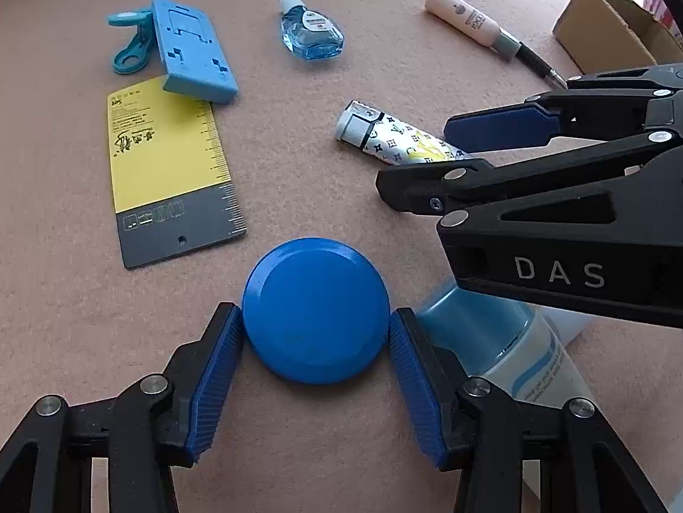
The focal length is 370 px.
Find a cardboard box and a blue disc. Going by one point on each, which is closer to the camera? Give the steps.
Cardboard box: at (604, 29), depth ~ 19.7 cm
Blue disc: at (314, 300), depth ~ 11.2 cm
Comparison: 11.2 < 19.7
Answer: blue disc
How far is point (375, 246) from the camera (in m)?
0.14
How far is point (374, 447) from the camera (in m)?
0.11
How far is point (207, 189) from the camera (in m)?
0.14
